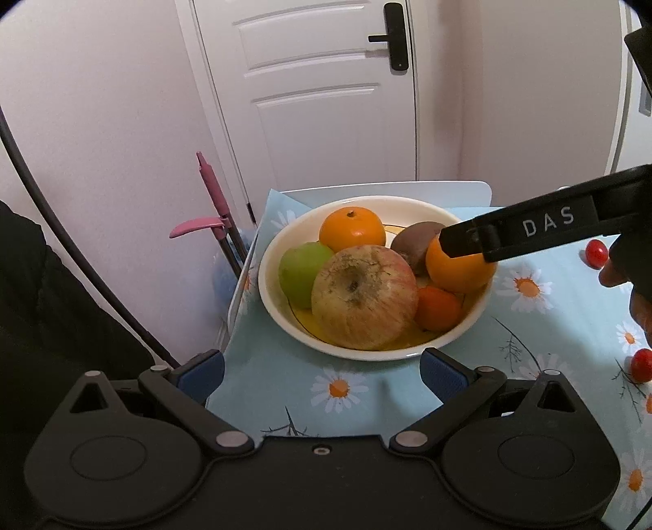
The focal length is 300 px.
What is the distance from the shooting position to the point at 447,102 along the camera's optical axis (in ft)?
3.19

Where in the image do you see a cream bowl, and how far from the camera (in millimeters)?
(408, 204), 314 millimeters

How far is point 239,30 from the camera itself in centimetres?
81.0

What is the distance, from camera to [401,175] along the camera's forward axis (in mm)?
1235

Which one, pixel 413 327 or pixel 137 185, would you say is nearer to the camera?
pixel 413 327

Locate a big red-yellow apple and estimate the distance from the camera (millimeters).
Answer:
(365, 298), 182 millimeters

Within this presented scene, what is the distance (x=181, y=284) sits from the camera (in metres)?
0.93

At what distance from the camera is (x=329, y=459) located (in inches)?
2.19

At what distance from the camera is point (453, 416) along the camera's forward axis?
67mm

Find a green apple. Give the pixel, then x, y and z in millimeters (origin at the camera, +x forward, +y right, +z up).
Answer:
(304,273), at (235, -14, 7)

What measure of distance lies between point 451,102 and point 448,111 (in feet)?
0.14

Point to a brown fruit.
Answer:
[420,245]

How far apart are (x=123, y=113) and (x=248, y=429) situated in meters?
0.84

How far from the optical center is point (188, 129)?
938 millimetres

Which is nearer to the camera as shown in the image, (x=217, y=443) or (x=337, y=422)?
(x=217, y=443)

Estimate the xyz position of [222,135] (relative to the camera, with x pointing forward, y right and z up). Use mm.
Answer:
(1123, -419, 614)

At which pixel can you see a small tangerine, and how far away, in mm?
(438, 308), 208 mm

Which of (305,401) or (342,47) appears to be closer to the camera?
(305,401)

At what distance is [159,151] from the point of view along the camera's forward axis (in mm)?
788

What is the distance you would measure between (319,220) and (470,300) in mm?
178

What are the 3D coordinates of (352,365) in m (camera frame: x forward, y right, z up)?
(0.227, 0.023, -0.064)

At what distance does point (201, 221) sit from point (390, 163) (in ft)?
3.10
